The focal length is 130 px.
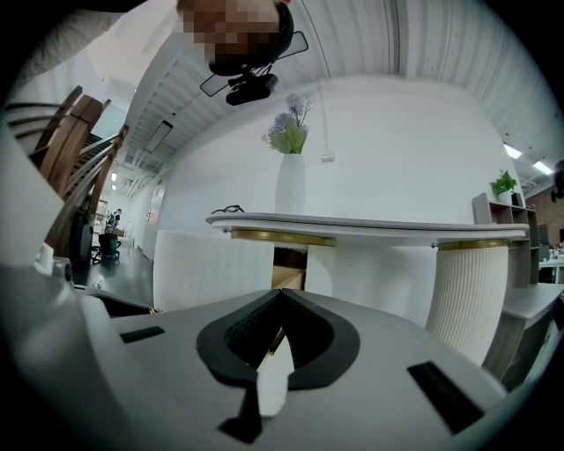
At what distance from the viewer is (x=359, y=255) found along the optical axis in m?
0.69

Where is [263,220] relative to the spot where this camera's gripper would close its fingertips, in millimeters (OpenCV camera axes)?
(-36, -60, 192)

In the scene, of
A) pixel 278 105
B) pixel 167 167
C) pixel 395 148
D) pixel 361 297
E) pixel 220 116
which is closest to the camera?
pixel 361 297

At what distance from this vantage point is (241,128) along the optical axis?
1.43 meters

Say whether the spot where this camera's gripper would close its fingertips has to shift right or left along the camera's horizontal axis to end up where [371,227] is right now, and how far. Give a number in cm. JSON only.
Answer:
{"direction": "right", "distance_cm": 20.0}

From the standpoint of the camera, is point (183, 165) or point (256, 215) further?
point (183, 165)

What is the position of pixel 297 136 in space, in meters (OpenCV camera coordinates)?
(0.042, -0.234, 0.321)

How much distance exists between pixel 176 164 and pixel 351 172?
3091mm

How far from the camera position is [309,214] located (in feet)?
2.88

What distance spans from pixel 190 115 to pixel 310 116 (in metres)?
2.06

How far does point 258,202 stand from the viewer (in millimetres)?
1076

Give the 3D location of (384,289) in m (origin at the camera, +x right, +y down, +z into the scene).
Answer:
(0.575, 0.368, 0.592)

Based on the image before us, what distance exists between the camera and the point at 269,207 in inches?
40.30

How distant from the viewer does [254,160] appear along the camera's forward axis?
3.936 feet

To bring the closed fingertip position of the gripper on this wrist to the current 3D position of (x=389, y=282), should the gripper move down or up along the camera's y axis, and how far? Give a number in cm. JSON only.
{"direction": "down", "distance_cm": 27.5}

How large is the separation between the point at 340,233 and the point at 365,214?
1.964ft

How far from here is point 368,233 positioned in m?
0.26

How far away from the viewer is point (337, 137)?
89.2 centimetres

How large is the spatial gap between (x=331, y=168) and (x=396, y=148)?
507 mm

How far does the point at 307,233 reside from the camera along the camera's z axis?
0.31m

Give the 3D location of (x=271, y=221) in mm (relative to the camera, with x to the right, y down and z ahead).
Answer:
(-23, -5, 295)

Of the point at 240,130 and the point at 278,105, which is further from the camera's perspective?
the point at 240,130

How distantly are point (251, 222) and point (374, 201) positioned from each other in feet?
2.54

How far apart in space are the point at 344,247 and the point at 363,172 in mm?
519

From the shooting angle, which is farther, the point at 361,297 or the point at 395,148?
the point at 395,148

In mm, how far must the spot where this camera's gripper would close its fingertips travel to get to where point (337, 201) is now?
821

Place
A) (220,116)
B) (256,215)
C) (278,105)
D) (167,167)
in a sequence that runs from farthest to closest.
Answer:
(167,167) → (220,116) → (278,105) → (256,215)
